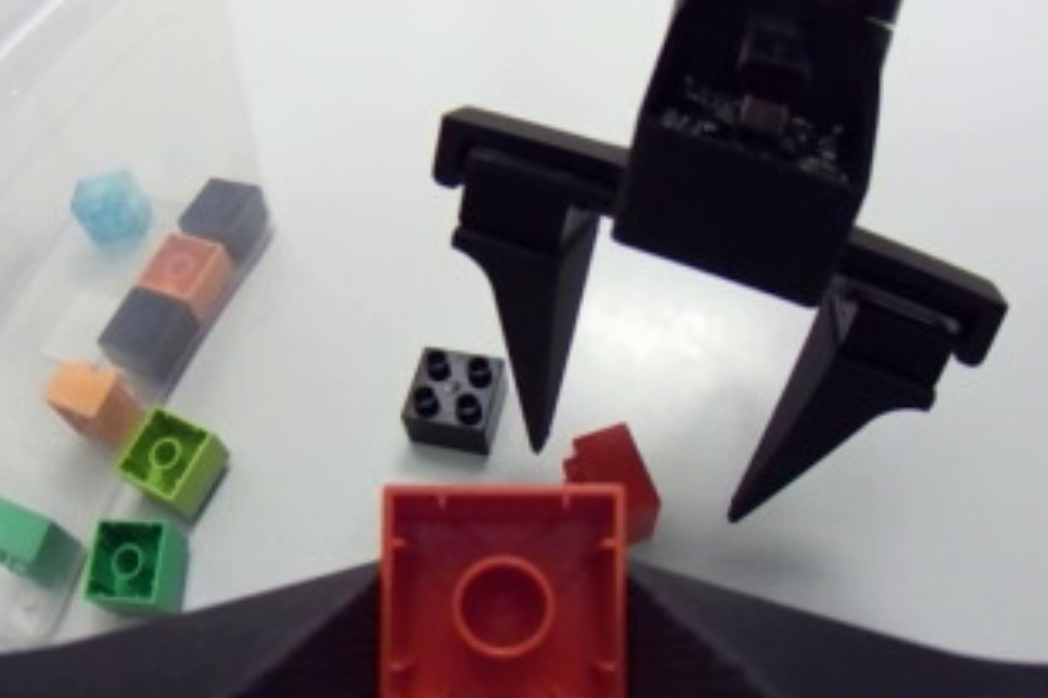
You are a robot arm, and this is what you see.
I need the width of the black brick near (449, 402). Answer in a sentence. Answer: A grasp on the black brick near (449, 402) requires a jaw opening of about 3.1 cm.
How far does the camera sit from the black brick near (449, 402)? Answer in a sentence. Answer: The estimated depth of the black brick near (449, 402) from the camera is 27.6 cm.
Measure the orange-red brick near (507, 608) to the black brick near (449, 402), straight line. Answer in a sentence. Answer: The segment joining the orange-red brick near (507, 608) and the black brick near (449, 402) has a length of 17.9 cm.
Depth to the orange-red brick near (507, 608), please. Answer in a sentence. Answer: The image puts the orange-red brick near (507, 608) at a depth of 9.9 cm.
